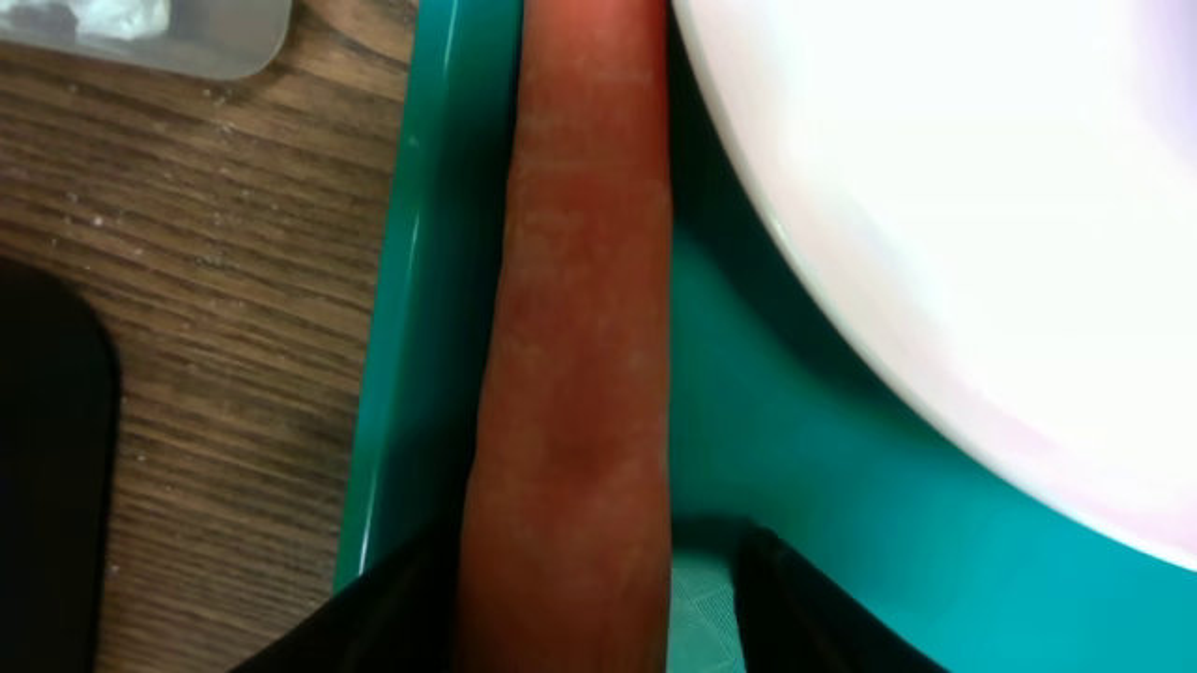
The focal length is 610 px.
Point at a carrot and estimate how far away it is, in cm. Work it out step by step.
Location: (563, 580)
Edges: (493, 332), (667, 341)
Size in the image = √((667 - 493)² + (341 - 332)²) = 174 px
Actual size ≈ 2.1 cm
Distance = focal length · actual size / size in the image = 610 · 2.1 / 174 = 7.4 cm
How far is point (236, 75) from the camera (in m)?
0.085
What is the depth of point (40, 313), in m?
0.096
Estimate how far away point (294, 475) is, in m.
0.105
